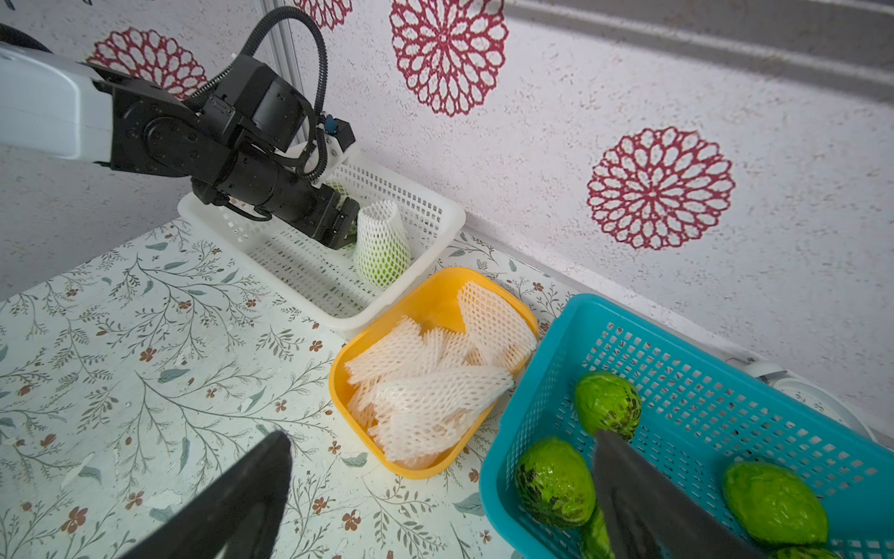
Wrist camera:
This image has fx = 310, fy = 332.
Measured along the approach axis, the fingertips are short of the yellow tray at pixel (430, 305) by 0.327 m.
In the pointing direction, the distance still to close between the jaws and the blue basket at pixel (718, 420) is 0.182 m.
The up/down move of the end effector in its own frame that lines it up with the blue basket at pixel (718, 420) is 0.203 m down.
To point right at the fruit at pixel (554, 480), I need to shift 0.099 m to the right and 0.195 m down.
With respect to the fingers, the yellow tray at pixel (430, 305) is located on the left.
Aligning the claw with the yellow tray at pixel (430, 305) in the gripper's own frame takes 0.023 m to the left and 0.155 m down.
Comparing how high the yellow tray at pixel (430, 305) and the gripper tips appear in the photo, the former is higher.
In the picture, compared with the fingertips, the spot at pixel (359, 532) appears lower.
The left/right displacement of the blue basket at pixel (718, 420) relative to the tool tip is 0.304 m to the right.
